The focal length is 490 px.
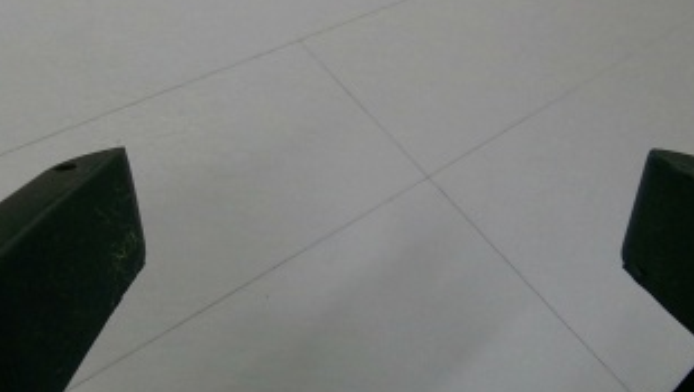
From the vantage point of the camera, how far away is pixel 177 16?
0.754ft

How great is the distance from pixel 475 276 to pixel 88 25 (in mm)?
199

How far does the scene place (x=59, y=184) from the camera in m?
0.07

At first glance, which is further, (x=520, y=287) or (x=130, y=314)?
(x=520, y=287)

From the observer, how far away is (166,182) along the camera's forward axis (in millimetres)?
179

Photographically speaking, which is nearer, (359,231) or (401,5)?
(359,231)

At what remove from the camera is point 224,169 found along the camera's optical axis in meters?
0.18

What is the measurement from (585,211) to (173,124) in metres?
0.17

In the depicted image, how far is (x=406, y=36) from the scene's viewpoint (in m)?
0.24

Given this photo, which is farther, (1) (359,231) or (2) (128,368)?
(1) (359,231)

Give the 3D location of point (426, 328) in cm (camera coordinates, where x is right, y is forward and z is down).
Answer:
(2.6, 15.8, 4.3)

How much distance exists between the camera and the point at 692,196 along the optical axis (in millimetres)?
76

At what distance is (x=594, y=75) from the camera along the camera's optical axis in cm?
23.8

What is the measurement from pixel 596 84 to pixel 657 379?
0.459 feet

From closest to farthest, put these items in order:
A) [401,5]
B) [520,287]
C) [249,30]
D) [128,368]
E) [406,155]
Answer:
[128,368], [520,287], [406,155], [249,30], [401,5]

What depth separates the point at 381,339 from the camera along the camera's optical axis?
155 mm

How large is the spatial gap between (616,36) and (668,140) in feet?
0.23

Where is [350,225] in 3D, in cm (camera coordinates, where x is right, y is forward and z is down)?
(0.1, 17.7, 1.1)

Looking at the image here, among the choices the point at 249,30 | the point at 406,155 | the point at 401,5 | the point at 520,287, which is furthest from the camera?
the point at 401,5

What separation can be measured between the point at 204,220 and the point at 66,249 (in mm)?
105

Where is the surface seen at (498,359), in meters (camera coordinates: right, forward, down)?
(0.049, 0.155, 0.053)

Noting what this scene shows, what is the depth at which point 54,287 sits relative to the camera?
0.07m

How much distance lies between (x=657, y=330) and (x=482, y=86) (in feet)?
0.40
